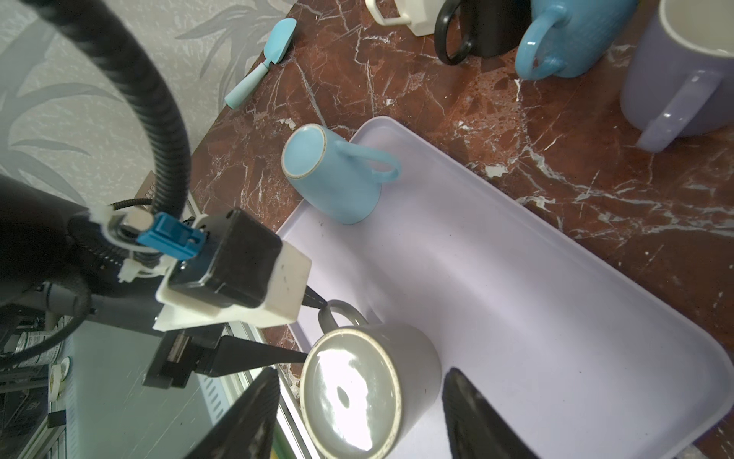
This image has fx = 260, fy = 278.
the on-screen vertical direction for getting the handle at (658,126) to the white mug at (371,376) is down
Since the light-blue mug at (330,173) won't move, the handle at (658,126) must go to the left in the image to meet it.
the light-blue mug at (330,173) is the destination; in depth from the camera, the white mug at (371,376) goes farther
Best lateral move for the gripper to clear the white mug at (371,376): left.
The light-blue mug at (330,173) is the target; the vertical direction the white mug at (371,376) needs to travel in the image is up.
